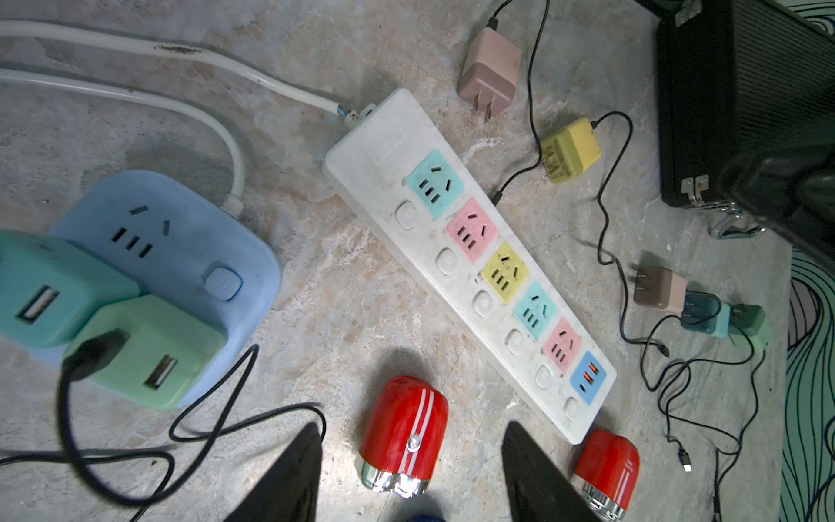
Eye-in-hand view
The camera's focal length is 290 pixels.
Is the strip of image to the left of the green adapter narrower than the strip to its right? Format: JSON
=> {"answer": "yes"}
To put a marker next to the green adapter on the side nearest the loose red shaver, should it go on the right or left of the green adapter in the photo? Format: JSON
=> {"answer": "right"}
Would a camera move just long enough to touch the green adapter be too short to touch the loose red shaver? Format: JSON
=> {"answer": "yes"}
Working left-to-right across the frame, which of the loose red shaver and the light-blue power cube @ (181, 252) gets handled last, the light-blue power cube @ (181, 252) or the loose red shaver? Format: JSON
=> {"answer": "the loose red shaver"}
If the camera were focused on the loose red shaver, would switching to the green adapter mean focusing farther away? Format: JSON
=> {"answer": "no"}
